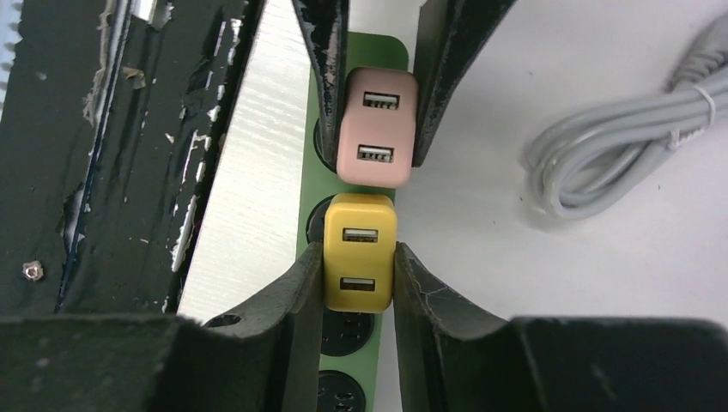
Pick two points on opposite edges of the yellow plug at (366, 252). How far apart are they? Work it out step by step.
True size: about 2.4 cm
Endpoints: (323, 251), (393, 254)
Size in the image = sqrt((393 - 323)^2 + (254 - 251)^2) = 70 px
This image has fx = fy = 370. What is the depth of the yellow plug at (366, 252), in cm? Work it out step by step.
Distance = focal length * true size / size in the image = 370 * 2.4 / 70 = 12.7 cm
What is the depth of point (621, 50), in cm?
20.4
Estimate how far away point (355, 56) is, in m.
0.169
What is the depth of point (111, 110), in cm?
20.7
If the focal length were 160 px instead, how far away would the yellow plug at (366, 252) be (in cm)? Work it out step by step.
Distance = focal length * true size / size in the image = 160 * 2.4 / 70 = 5.5 cm
